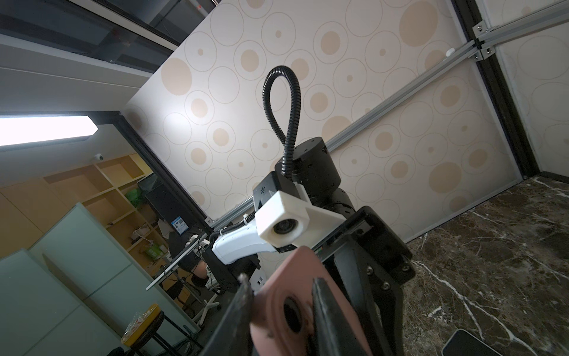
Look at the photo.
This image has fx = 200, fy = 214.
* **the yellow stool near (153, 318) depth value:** 185.2 centimetres
